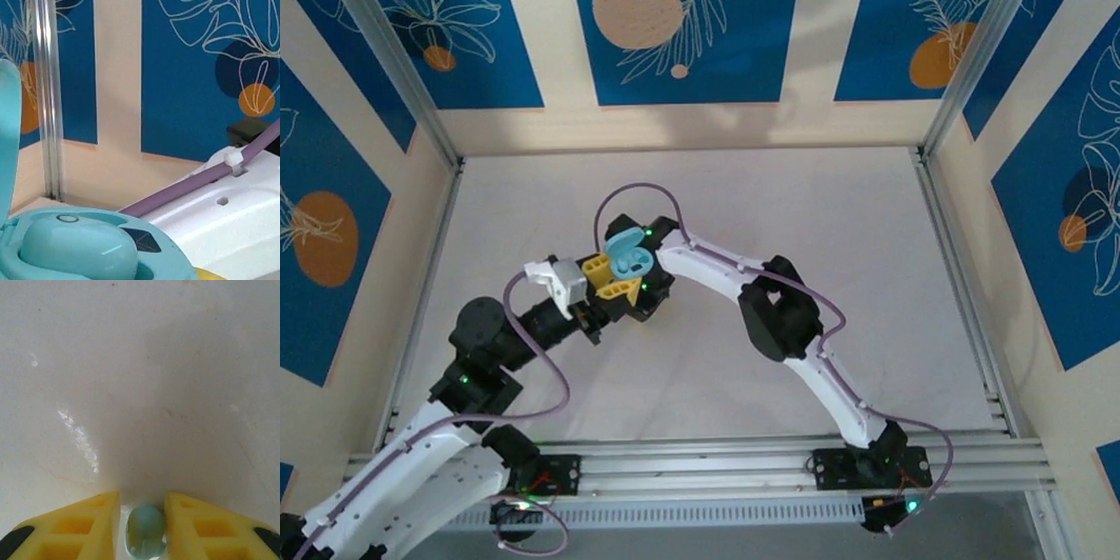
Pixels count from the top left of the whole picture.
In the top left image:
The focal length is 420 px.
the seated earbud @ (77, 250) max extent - 2 cm
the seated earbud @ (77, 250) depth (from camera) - 7 cm
